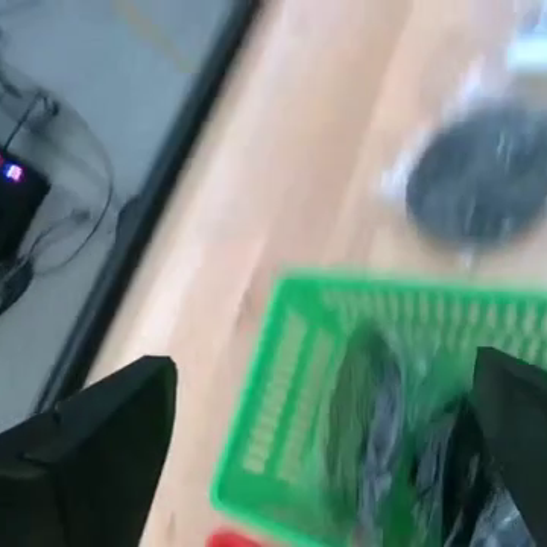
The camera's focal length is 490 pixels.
The left/right displacement of the round dark grey disc relative to the tool tip is 9.9 cm right.
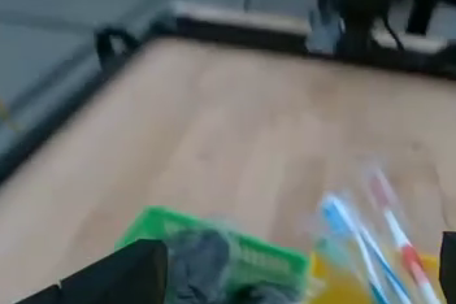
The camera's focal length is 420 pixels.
The left/right displacement of the toothbrush at pixel (x=335, y=216) relative to the tool tip is 4.8 cm right.
